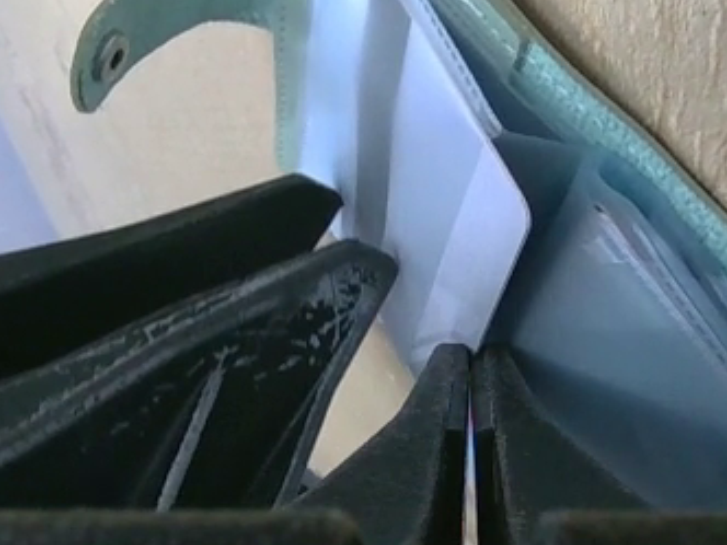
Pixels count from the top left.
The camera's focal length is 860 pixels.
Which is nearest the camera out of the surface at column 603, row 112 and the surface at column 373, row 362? the surface at column 603, row 112
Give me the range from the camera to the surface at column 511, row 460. 9.2 centimetres
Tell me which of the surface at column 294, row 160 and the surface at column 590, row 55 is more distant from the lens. the surface at column 294, row 160
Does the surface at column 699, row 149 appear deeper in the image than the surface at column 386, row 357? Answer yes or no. no
